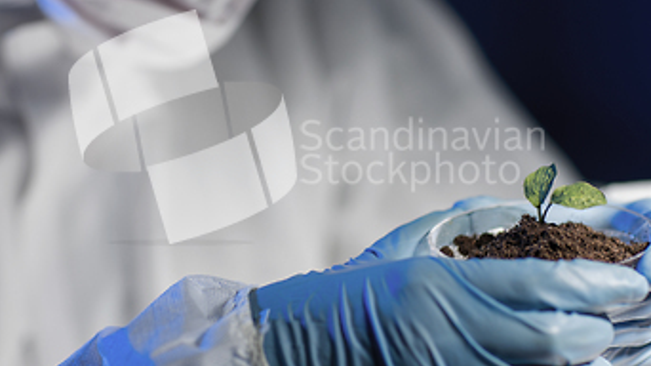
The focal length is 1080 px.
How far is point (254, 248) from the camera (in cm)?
66.6
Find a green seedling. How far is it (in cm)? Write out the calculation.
Position in the image: (562, 195)
Endpoints: (522, 185), (604, 199)
Size in pixels = sqrt((604 - 522)**2 + (199 - 185)**2) = 83 px
Actual size ~ 3.5 cm
Depth = focal length * actual size / size in pixels = 1080 * 3.5 / 83 = 45.5 cm
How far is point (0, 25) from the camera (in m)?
0.634
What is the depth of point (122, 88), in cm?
62.4
